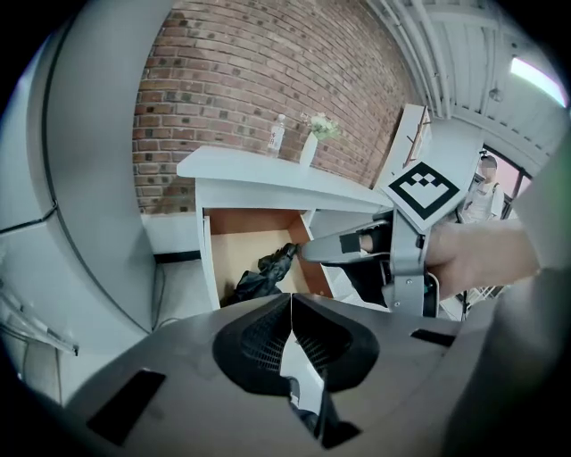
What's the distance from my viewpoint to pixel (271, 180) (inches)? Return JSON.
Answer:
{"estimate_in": 8.8}
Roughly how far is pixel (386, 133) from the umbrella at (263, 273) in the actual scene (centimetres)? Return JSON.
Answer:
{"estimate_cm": 180.9}
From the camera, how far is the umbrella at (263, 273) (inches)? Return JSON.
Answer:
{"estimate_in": 12.6}
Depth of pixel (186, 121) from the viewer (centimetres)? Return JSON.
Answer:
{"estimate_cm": 43.4}
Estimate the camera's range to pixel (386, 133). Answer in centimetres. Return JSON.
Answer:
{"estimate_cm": 110.4}
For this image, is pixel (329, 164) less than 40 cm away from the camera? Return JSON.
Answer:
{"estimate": false}
